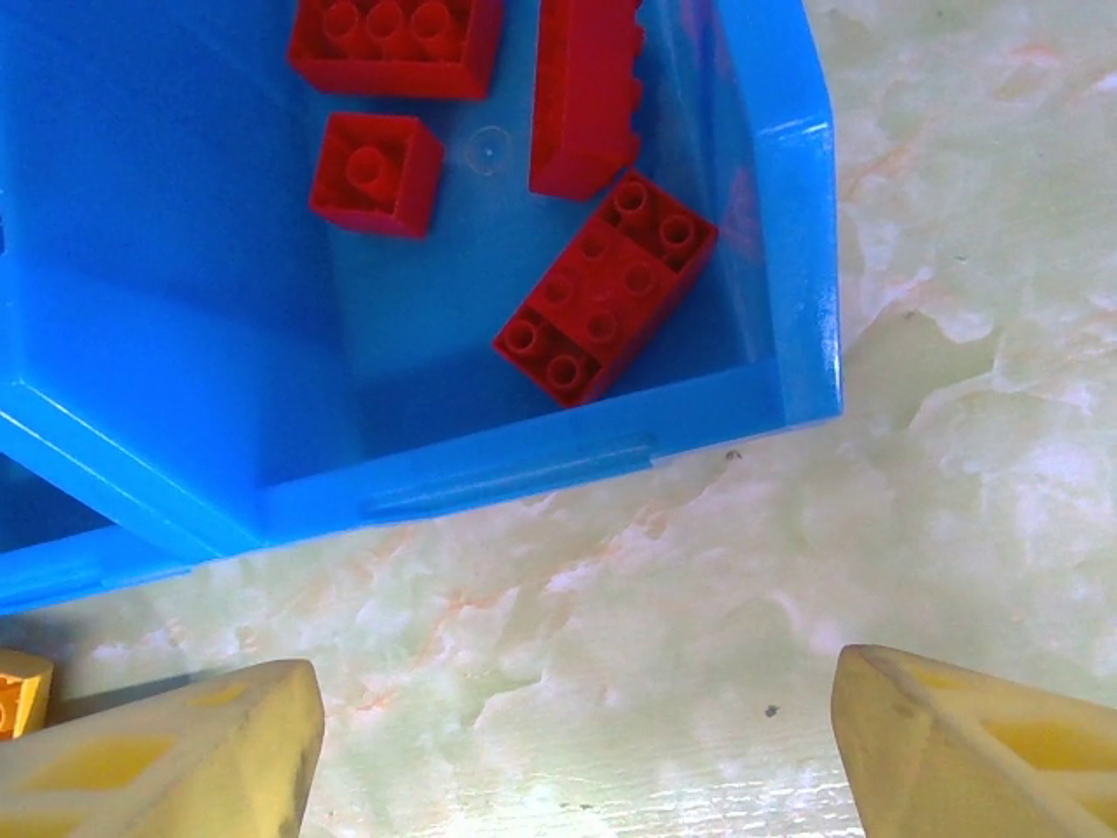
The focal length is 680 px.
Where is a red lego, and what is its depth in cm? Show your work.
Position in the image: (641, 252)
Endpoints: (537, 382), (680, 204)
Apparent span = √((680 − 537)² + (382 − 204)²) = 228 px
Physical span ≈ 6.3 cm
Distance from the camera = focal length × physical span ÷ apparent span = 680 × 6.3 ÷ 228 = 18.8 cm
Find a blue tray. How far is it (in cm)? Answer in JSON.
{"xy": [238, 374], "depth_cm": 17.5}
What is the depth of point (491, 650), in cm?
21.1
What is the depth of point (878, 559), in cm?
18.5
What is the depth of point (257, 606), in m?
0.233
